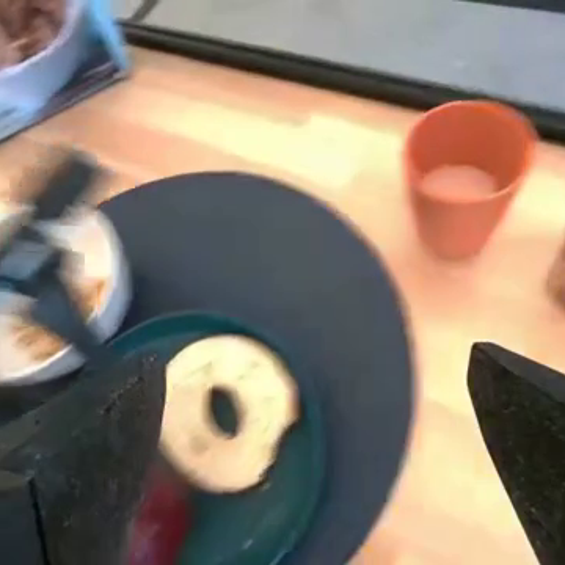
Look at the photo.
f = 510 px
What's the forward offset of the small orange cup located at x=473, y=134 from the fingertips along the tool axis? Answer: About 269 millimetres.
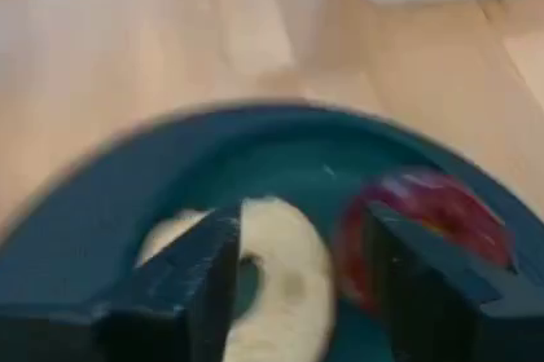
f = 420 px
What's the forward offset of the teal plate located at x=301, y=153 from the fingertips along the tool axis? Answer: About 138 millimetres.
